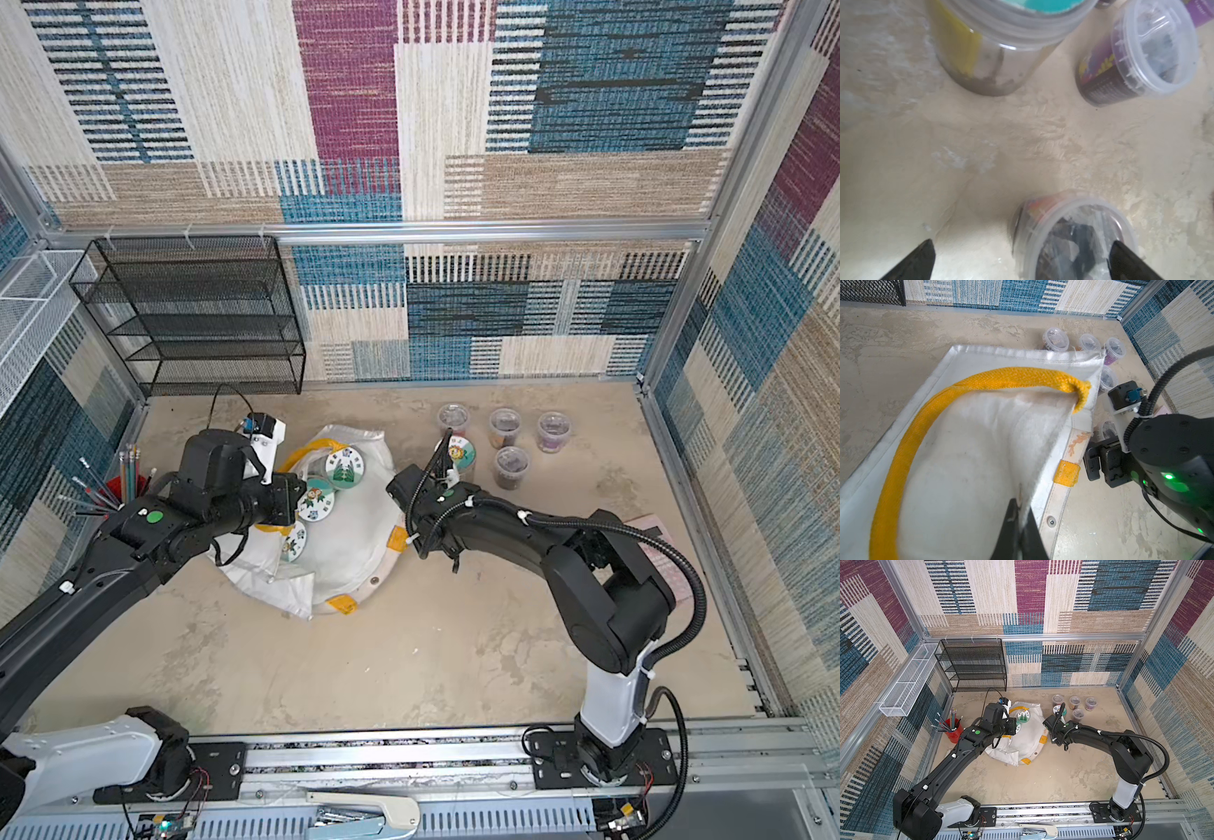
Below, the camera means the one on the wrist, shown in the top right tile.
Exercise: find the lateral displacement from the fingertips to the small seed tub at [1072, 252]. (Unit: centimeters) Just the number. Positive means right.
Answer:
2.6
